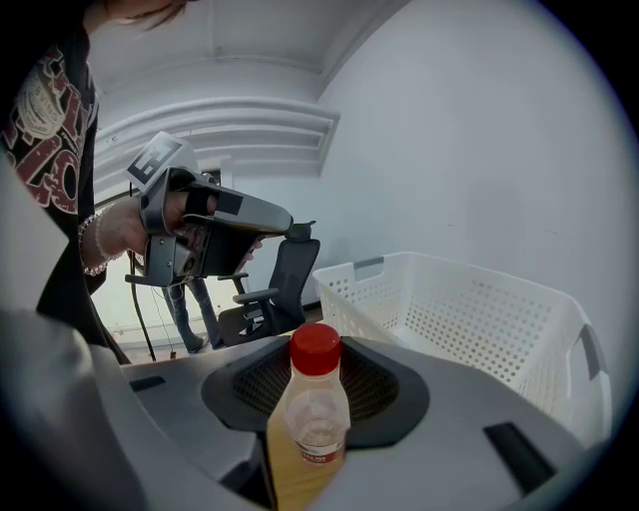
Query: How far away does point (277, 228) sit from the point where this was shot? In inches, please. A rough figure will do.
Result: The estimated depth of point (277, 228) from the camera is 6 inches.
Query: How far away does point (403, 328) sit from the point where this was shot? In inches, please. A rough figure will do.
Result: The estimated depth of point (403, 328) from the camera is 15 inches.
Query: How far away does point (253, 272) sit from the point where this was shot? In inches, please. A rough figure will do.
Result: The estimated depth of point (253, 272) from the camera is 59 inches.
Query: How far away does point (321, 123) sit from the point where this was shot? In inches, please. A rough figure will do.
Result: The estimated depth of point (321, 123) from the camera is 43 inches.
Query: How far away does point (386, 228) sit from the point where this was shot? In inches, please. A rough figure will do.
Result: The estimated depth of point (386, 228) from the camera is 35 inches.
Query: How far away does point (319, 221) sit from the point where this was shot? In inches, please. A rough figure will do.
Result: The estimated depth of point (319, 221) from the camera is 66 inches.
